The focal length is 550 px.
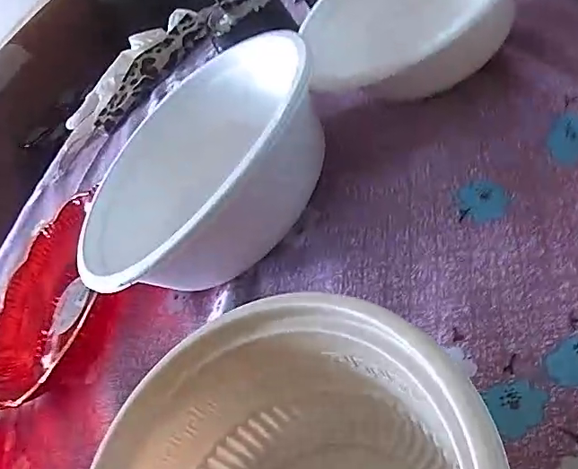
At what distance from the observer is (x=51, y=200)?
56.4 cm

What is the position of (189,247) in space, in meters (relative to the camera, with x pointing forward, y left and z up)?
(0.213, 0.038, -0.004)

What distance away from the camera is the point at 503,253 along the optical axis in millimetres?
188

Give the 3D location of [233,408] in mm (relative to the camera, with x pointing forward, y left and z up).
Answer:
(174, 19, -56)

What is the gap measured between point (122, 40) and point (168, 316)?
162.9 centimetres

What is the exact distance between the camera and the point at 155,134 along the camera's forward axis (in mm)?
321

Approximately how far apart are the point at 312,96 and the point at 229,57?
6.7 centimetres

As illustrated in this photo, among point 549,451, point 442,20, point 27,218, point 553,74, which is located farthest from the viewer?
point 27,218

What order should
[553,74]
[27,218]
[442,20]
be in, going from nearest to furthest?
[553,74] < [442,20] < [27,218]

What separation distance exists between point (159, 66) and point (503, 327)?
20.65 inches

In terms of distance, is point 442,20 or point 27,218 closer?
point 442,20

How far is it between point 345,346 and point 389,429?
0.028 meters

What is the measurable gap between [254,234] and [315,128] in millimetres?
55

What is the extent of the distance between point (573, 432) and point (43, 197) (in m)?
0.589

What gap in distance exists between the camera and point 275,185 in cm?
22.2

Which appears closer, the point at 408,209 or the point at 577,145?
the point at 577,145

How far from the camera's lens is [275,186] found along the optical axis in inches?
8.79

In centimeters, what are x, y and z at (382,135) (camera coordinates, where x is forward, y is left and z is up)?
(27.5, -4.5, 5.1)

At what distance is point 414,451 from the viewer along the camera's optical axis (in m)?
0.142

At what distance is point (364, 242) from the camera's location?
0.233m

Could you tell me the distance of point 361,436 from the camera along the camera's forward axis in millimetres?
156

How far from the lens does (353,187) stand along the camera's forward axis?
26.1 centimetres

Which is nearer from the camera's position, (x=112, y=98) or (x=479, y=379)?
(x=479, y=379)
